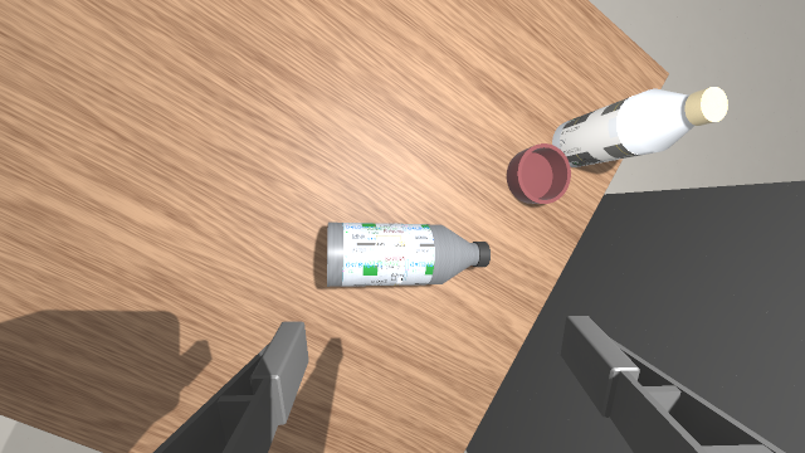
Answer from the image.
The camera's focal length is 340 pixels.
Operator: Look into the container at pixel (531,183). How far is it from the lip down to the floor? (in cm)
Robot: 3 centimetres
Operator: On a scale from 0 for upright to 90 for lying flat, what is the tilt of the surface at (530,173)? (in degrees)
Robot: 90 degrees
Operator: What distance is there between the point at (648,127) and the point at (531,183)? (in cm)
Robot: 14 centimetres
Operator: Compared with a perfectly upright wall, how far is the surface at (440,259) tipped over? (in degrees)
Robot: 86 degrees
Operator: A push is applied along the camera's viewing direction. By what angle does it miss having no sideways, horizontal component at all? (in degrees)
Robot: 13 degrees
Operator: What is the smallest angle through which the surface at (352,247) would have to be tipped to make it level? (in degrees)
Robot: 19 degrees
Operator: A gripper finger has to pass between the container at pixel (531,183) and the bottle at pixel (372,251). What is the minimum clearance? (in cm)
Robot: 8 centimetres
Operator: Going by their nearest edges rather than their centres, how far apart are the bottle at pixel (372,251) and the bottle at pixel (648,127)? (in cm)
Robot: 16 centimetres
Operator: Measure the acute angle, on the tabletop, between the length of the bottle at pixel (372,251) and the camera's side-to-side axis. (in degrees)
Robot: 2 degrees
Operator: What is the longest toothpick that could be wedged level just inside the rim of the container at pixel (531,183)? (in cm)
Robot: 6 centimetres
